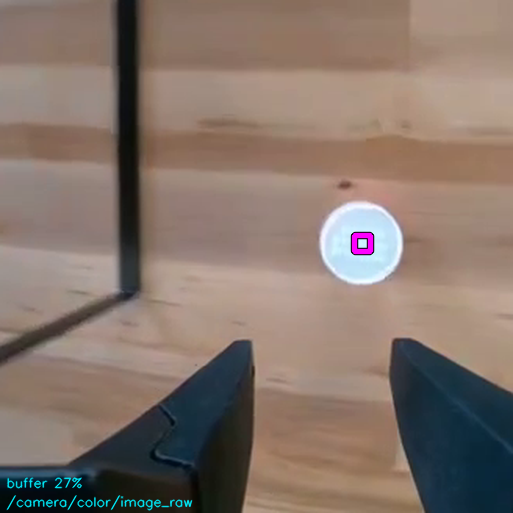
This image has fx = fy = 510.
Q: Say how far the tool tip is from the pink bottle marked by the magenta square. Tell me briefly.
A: It's 2.6 in.
